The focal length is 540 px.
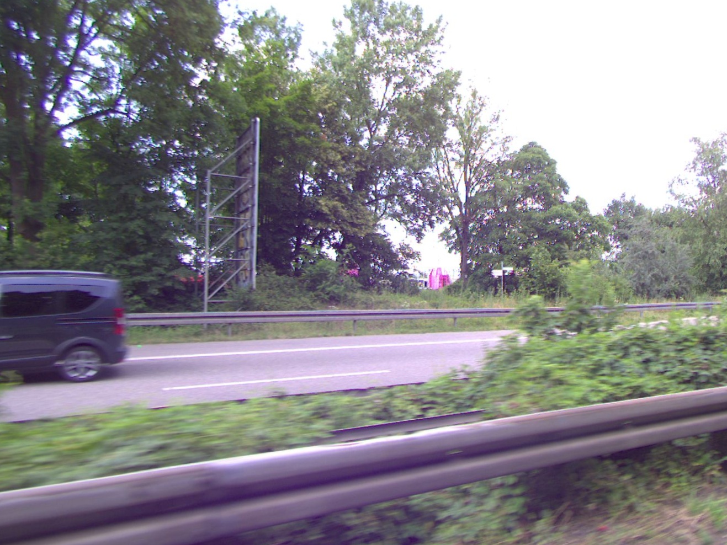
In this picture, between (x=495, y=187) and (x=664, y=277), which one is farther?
(x=495, y=187)

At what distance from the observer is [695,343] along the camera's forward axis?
425 centimetres

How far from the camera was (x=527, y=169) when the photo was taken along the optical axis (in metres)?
44.1

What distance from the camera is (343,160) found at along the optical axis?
2524cm

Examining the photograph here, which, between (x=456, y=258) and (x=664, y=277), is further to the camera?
(x=456, y=258)

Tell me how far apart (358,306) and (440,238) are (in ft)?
115

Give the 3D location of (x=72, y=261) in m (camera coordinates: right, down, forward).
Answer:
(-8.48, -0.32, 16.71)

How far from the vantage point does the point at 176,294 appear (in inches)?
403

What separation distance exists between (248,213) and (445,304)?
742 cm

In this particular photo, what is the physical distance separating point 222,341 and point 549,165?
1421 inches

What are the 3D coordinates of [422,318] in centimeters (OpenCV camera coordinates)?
(223, 166, 2042)

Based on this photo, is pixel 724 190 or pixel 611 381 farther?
pixel 724 190

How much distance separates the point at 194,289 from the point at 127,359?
5.33 feet

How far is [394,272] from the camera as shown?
29.7m

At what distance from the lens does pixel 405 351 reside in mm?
12965

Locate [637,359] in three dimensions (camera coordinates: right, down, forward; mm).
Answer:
(2220, 683, 4231)

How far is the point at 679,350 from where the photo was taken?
421 centimetres

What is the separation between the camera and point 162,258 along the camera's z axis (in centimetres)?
1790

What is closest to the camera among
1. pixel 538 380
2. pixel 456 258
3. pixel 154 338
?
pixel 538 380

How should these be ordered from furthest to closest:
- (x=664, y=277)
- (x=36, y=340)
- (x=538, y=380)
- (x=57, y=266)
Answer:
(x=664, y=277) → (x=57, y=266) → (x=36, y=340) → (x=538, y=380)

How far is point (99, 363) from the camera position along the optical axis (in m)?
9.70

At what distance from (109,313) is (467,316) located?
1410 cm

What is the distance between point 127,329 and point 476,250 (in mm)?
38702
